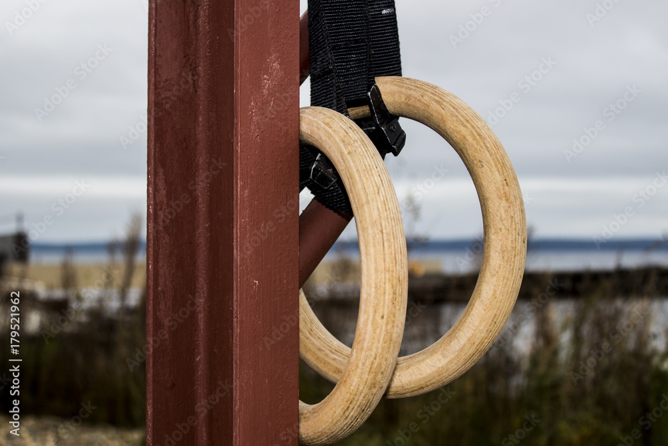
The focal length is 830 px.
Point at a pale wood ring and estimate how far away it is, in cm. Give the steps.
Pixel: (494, 248)
Edge pixels: (411, 395), (478, 117)
Span in the image = sqrt((478 - 411)^2 + (395 - 117)^2) = 286 px
Real span ≈ 19.8 cm
Distance = focal length * real span / span in the image = 830 * 19.8 / 286 = 57.5 cm
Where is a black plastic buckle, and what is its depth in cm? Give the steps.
Pixel: (381, 124)
Edge pixels: (367, 93), (397, 154)
Span in the image = sqrt((397 - 367)^2 + (154 - 93)^2) = 68 px
Real span ≈ 5.1 cm
Distance = focal length * real span / span in the image = 830 * 5.1 / 68 = 62.2 cm
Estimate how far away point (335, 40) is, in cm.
61.6
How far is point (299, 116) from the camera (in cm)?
59.0
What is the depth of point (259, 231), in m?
0.569
